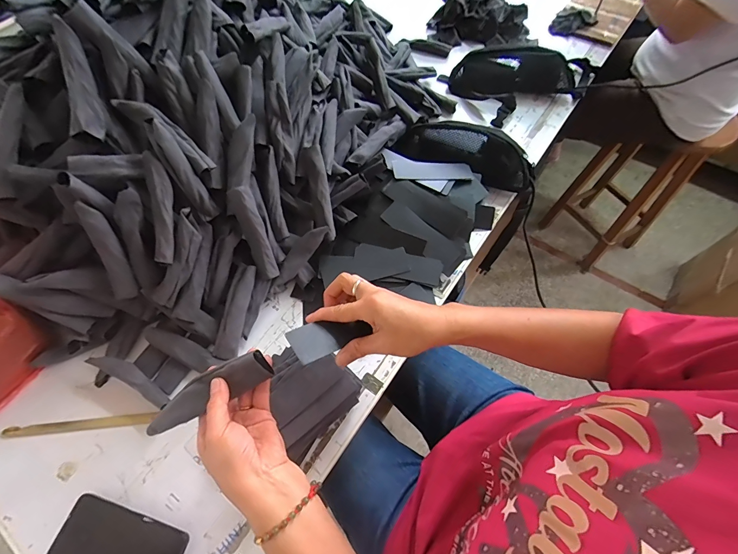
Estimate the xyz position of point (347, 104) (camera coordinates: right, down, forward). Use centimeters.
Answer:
(-3.9, -31.4, 63.3)

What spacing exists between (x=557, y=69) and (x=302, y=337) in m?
0.880

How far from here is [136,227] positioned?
49.2cm

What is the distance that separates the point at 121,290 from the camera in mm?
515

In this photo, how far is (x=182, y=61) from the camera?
19.76 inches

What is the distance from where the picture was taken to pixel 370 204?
0.638m

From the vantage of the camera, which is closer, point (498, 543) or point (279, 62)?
point (498, 543)

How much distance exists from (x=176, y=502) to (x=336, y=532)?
27.9cm

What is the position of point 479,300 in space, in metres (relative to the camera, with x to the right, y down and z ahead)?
(0.467, 0.101, 1.469)

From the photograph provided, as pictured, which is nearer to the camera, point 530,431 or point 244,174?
point 530,431

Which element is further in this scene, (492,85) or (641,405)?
(492,85)

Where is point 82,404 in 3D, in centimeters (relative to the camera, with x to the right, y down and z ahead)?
(-43.8, 19.5, 53.4)

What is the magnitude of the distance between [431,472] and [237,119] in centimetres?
58.1

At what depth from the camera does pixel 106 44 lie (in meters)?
0.450

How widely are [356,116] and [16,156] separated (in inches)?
19.61

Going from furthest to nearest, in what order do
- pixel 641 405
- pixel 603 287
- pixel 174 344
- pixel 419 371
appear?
pixel 603 287, pixel 419 371, pixel 174 344, pixel 641 405

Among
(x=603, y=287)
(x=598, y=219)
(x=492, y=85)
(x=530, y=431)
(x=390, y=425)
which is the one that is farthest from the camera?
(x=598, y=219)

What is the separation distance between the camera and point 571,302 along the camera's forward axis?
1.482 m

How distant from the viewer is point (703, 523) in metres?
0.188

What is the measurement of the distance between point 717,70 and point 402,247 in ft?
3.019

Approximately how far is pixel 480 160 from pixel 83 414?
807 mm

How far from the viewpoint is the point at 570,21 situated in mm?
964

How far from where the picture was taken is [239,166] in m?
0.521
